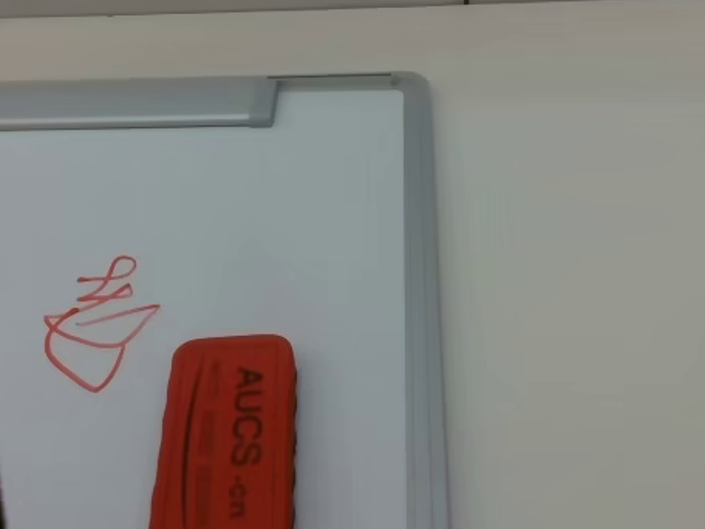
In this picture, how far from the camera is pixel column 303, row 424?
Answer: About 0.427m.
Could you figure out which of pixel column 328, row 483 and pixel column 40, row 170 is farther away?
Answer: Pixel column 40, row 170.
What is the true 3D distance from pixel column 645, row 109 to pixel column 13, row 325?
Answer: About 0.380m.
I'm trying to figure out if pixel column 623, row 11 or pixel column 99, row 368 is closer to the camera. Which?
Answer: Pixel column 99, row 368.
